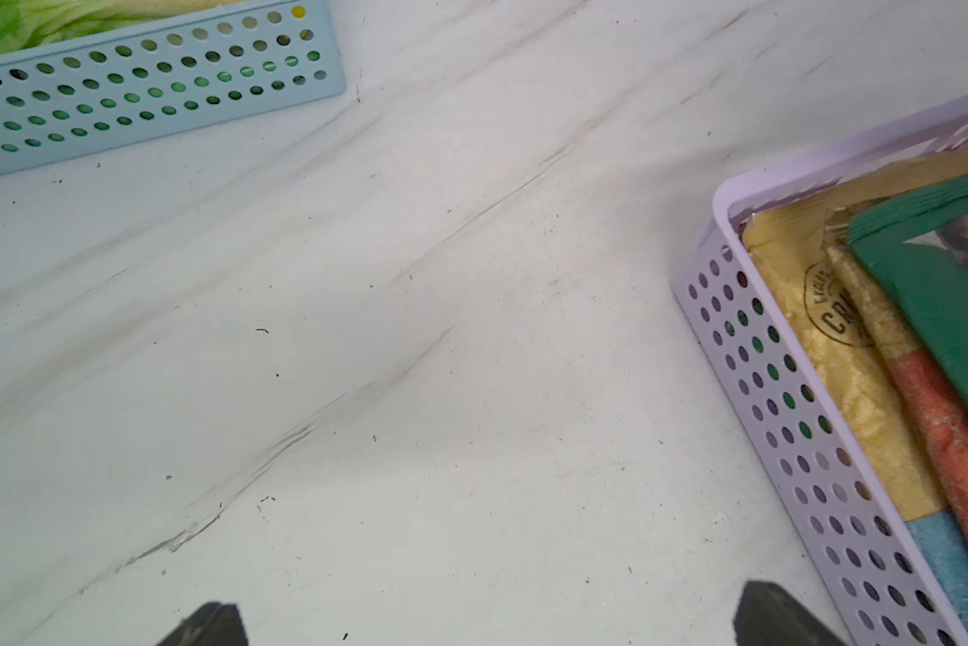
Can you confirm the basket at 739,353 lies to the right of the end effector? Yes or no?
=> yes
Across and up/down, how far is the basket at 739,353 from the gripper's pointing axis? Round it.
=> right: 15 centimeters, down: 4 centimeters
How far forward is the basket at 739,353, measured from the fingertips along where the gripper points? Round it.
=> around 17 centimeters
